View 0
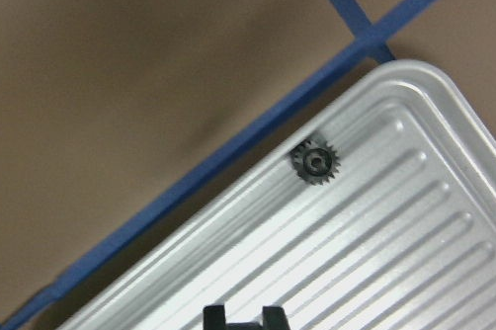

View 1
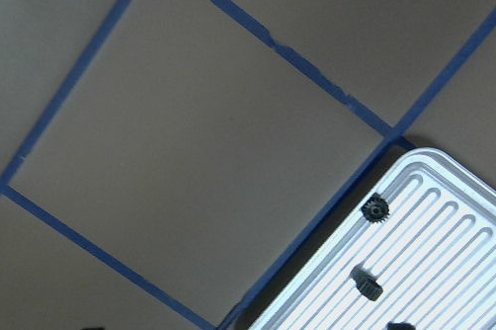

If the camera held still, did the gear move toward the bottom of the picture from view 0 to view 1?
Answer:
yes
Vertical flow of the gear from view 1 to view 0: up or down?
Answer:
up
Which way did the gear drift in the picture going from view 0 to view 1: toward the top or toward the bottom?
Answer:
toward the bottom
